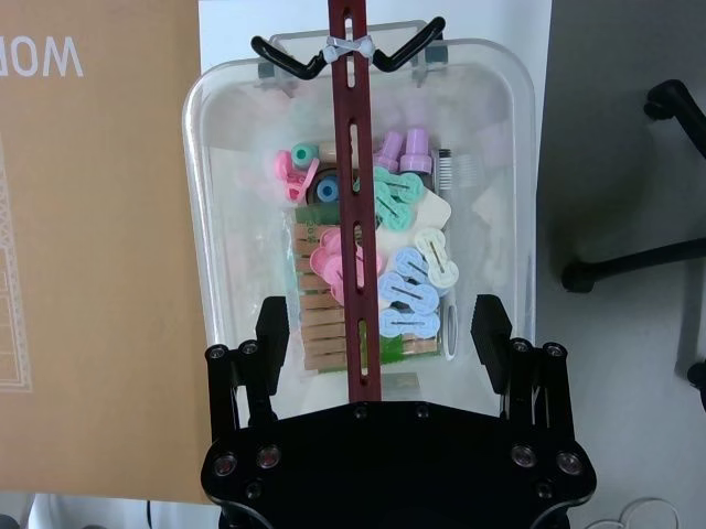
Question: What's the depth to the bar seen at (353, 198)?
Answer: 21.7 cm

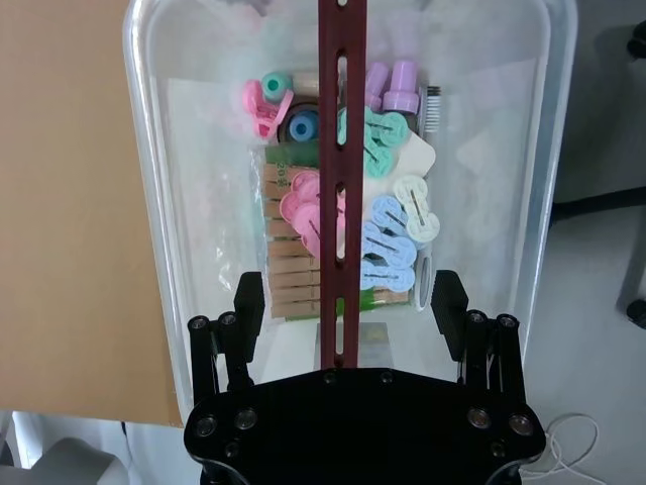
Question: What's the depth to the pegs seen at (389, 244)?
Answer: 31.5 cm

